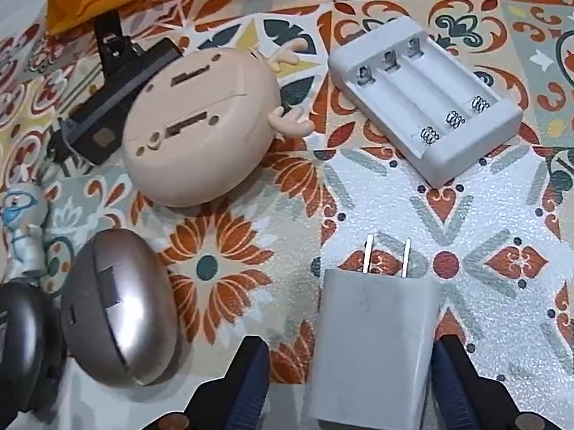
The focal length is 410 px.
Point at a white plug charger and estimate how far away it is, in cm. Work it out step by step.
Position in the image: (377, 323)
Edges: (318, 323), (432, 340)
Span in the image = sqrt((432 - 318)^2 + (340 - 323)^2) = 115 px
Real span: about 3.4 cm
Distance = focal length * real span / span in the image = 410 * 3.4 / 115 = 12.1 cm
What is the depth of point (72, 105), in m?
0.204
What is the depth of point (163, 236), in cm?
16.3
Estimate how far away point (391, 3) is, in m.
0.194
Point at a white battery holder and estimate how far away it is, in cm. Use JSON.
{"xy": [425, 99], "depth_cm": 15.9}
